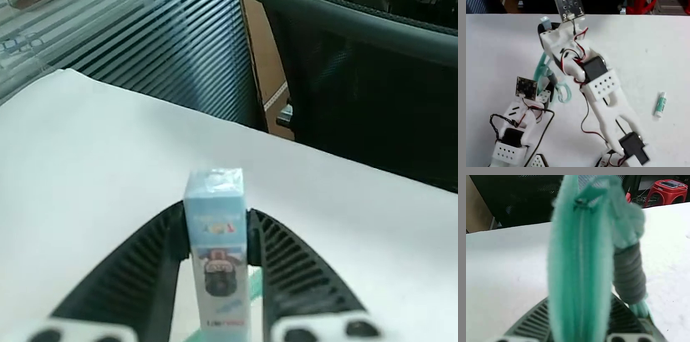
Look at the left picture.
Is the spot at pixel x=197, y=152 nearer to the point the photo was taken from than the small light-blue box at x=216, y=250?
(A) No
(B) Yes
=> A
The spot at pixel x=127, y=92 vs the spot at pixel x=215, y=307: is the first one nearer the camera?
(A) Yes
(B) No
=> B
How far does the camera sit from the spot at pixel x=407, y=316?
(A) 12.5 inches
(B) 22.7 inches
=> A
For this image, determine the depth of the spot at pixel x=233, y=227.
(A) 5.0 inches
(B) 0.7 inches
(C) 1.4 inches
(D) 2.6 inches
=> A
Does the spot at pixel x=332, y=242 sit beyond the 7.4 inches mark from the camera?
(A) No
(B) Yes
=> B
